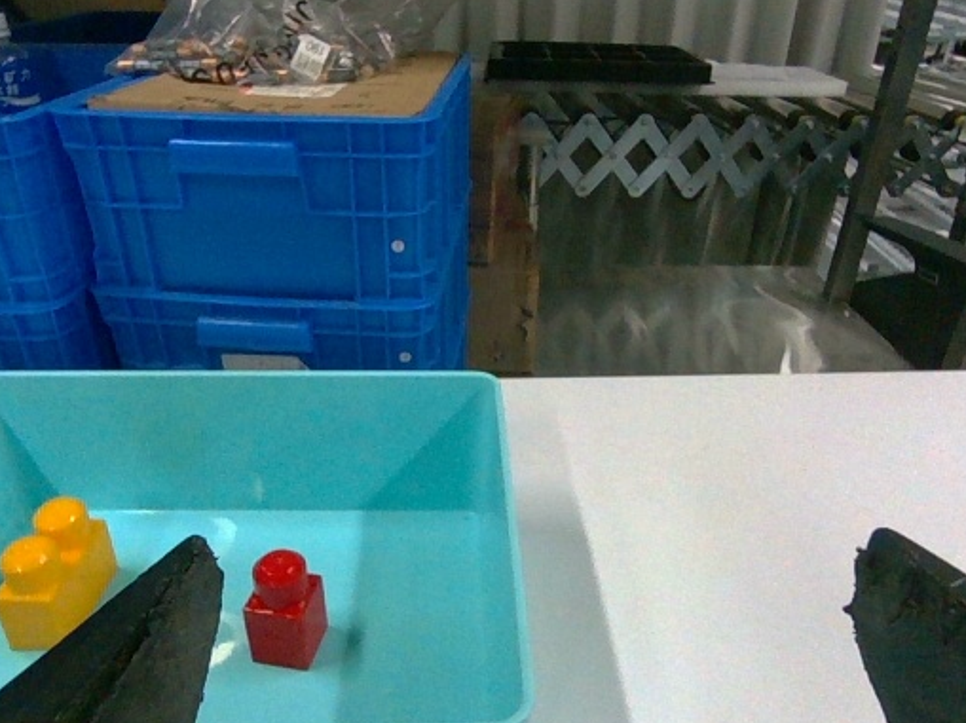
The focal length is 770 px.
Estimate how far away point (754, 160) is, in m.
1.579
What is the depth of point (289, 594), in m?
0.365
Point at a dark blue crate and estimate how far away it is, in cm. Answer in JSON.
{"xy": [207, 203], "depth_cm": 64.1}
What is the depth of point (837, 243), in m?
1.391
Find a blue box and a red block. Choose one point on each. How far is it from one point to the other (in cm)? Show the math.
Blue box: pixel (376, 473), depth ≈ 47.8 cm
Red block: pixel (287, 610), depth ≈ 36.6 cm
Difference across the image ≈ 6.0 cm
Depth difference = 47.8 − 36.6 = 11.2 cm
Total distance = √(difference across the image² + depth difference²) = √(6.0² + 11.2²) = 12.7 cm
